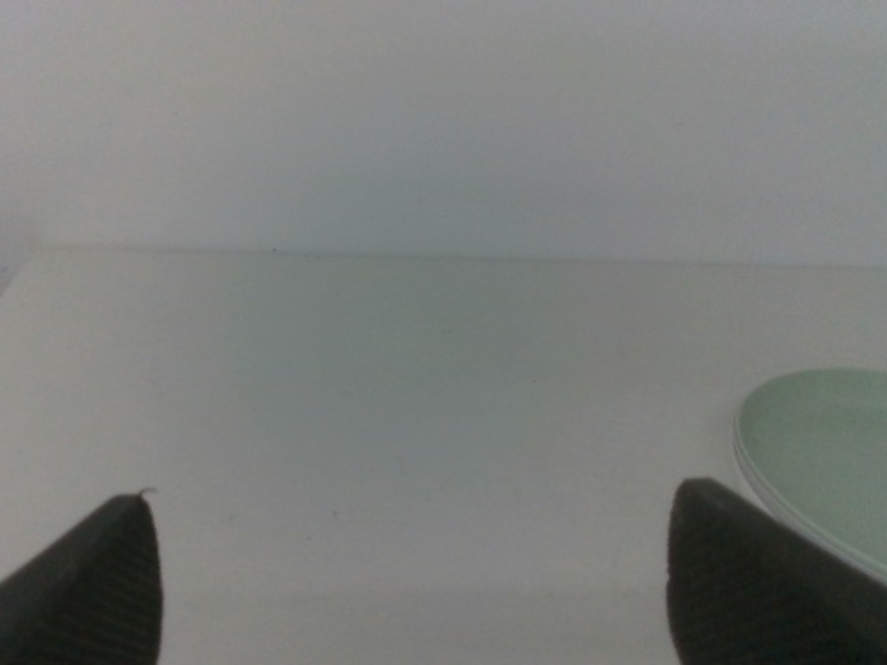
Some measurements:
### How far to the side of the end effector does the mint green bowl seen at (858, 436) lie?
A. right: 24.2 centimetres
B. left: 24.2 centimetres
A.

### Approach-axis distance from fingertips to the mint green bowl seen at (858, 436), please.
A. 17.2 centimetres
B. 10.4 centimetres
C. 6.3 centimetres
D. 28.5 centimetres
D.

